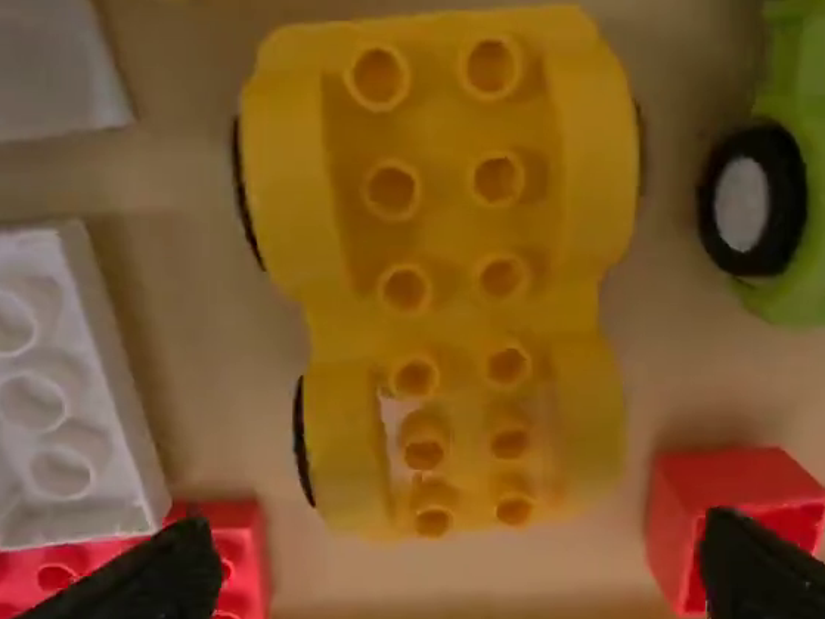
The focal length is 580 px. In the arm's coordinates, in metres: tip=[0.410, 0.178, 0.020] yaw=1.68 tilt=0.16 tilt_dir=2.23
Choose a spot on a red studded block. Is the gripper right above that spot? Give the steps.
Red studded block: pixel (244, 551)
Where the gripper would land: (450, 489)
Error right in the image ≈ -0.044 m
Error up in the image ≈ -0.025 m
Image right, in the arm's axes = (cos(yaw), sin(yaw)) = (cos(1.68), sin(1.68)) = (-0.109, 0.994)
Image up, in the arm's axes = (-sin(yaw), cos(yaw)) = (-0.994, -0.109)
Move = error right × image right + error up × image up = -0.044 × (-0.109, 0.994) + (-0.025) × (-0.994, -0.109) = (0.030, -0.041) m
New position = tip + move = (0.410, 0.178) + (0.030, -0.041) = (0.440, 0.137) m
Distance to move = √(0.030² + (-0.041)²) = 0.051 m
Lined up (within 0.02 m)? 0.051 ≥ 0.02, so no
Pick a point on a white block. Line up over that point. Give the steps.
White block: pixel (62, 387)
Where the gripper would land: (450, 489)
Error right in the image ≈ -0.068 m
Error up in the image ≈ 0.021 m
Image right, in the arm's axes = (cos(yaw), sin(yaw)) = (cos(1.68), sin(1.68)) = (-0.109, 0.994)
Image up, in the arm's axes = (-sin(yaw), cos(yaw)) = (-0.994, -0.109)
Move = error right × image right + error up × image up = -0.068 × (-0.109, 0.994) + 0.021 × (-0.994, -0.109) = (-0.013, -0.070) m
New position = tip + move = (0.410, 0.178) + (-0.013, -0.070) = (0.397, 0.108) m
Distance to move = √((-0.013)² + (-0.070)²) = 0.071 m
Lined up to begin with (within 0.02 m)? 0.071 ≥ 0.02, so no
